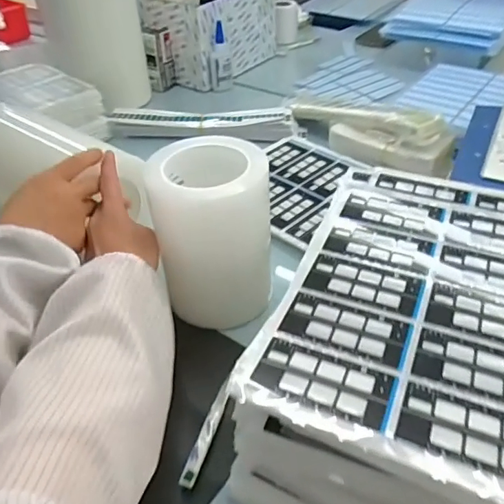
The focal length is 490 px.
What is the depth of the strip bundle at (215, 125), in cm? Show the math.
Edge pixels: (111, 126), (297, 124)
Real size ≈ 31.9 cm
Size in the image = √((297 - 111)² + (126 - 124)²) = 186 px
Distance = focal length · real size / size in the image = 490 · 31.9 / 186 = 84.0 cm
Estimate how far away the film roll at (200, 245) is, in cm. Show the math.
Edge pixels: (207, 135), (213, 329)
Real size ≈ 19.6 cm
Size in the image = √((213 - 207)² + (329 - 135)²) = 194 px
Distance = focal length · real size / size in the image = 490 · 19.6 / 194 = 49.5 cm
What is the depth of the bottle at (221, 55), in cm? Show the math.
Edge pixels: (219, 19), (222, 91)
Real size ≈ 14.2 cm
Size in the image = √((222 - 219)² + (91 - 19)²) = 72 px
Distance = focal length · real size / size in the image = 490 · 14.2 / 72 = 96.6 cm
